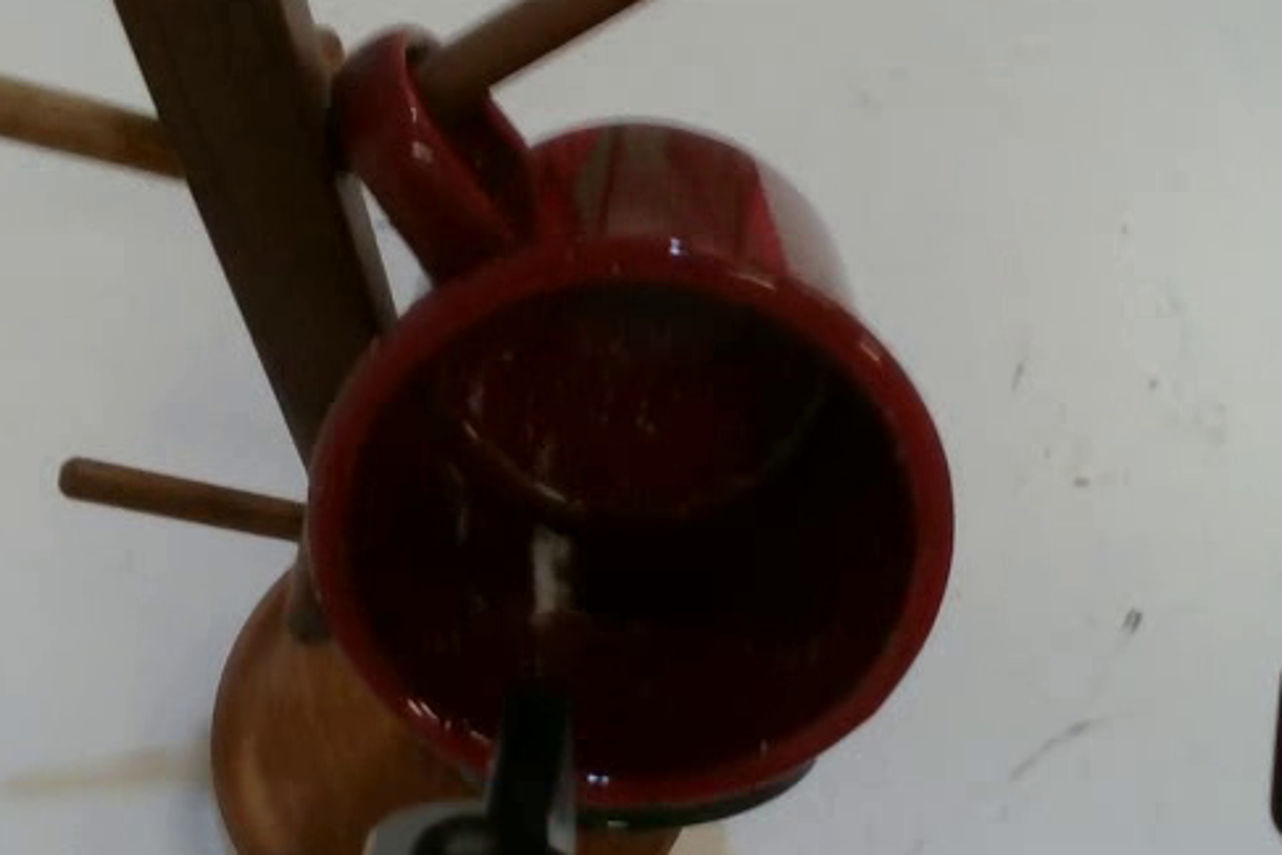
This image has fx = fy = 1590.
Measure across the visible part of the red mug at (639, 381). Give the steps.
Actual size: about 12.2 cm
Edges: (611, 815), (656, 124)
Size in pixels = sqrt((656 - 611)^2 + (815 - 124)^2) = 692 px
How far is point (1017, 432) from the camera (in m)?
0.532
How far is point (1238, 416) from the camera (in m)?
0.530
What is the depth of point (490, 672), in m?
0.278
